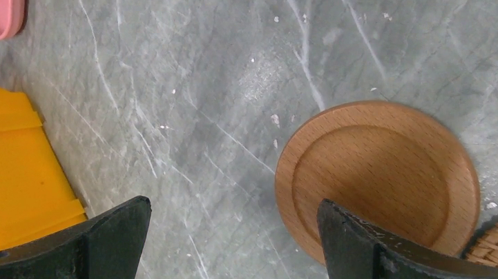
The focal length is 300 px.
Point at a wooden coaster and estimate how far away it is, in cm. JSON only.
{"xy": [374, 158], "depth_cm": 13.4}
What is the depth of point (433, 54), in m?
0.12
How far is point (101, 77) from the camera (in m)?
0.22
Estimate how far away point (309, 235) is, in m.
0.16
